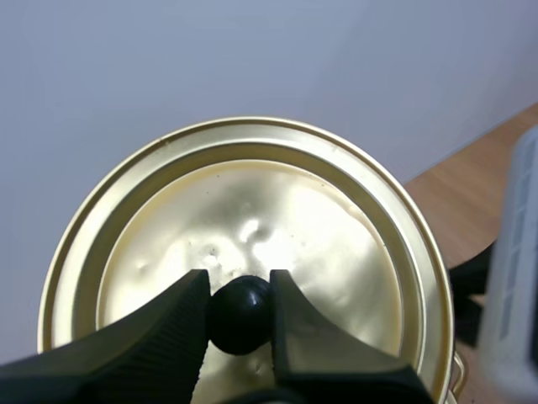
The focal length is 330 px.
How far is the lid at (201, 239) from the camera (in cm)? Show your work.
Actual size ≈ 15.7 cm
Edges: (71, 223), (444, 271)
Apparent size = √((444 − 71)² + (271 − 223)²) = 376 px
Distance = focal length × actual size ÷ apparent size = 330 × 15.7 ÷ 376 = 13.8 cm
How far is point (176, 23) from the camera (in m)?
0.237
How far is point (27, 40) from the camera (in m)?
0.203
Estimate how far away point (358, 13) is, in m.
0.305
